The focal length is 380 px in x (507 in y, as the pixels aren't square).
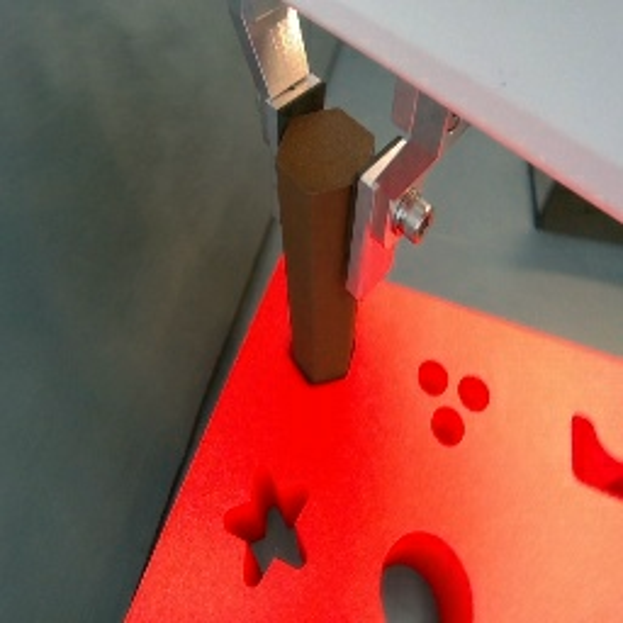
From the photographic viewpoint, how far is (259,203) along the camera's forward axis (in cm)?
30.3

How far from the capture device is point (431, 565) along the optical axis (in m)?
0.172

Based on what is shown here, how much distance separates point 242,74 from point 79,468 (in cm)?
24.9

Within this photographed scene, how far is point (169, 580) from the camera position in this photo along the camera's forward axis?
6.00 inches

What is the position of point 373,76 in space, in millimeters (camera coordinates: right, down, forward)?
(77, -197, 418)

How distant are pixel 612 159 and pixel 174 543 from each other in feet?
0.556

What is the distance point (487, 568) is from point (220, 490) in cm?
11.3

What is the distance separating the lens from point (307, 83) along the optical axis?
133mm

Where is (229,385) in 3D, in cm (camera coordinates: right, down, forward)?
(-3.7, 2.7, 19.2)

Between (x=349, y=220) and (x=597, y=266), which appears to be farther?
(x=597, y=266)

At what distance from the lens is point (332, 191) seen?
113 mm

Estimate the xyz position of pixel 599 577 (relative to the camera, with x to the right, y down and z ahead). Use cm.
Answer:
(11.5, 7.7, 14.8)

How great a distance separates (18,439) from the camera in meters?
0.167

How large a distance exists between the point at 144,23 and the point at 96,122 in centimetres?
7.4

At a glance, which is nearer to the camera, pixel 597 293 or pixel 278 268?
pixel 278 268

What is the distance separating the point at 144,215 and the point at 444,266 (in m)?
0.212

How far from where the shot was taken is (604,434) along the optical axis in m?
0.174

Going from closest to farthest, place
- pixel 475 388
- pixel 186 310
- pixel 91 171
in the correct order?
pixel 475 388 < pixel 91 171 < pixel 186 310

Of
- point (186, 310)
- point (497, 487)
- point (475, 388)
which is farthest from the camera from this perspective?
point (186, 310)

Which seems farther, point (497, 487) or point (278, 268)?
point (278, 268)

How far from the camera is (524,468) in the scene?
16.8 centimetres

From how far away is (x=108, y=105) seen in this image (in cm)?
22.7

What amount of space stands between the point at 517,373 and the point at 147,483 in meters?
0.197
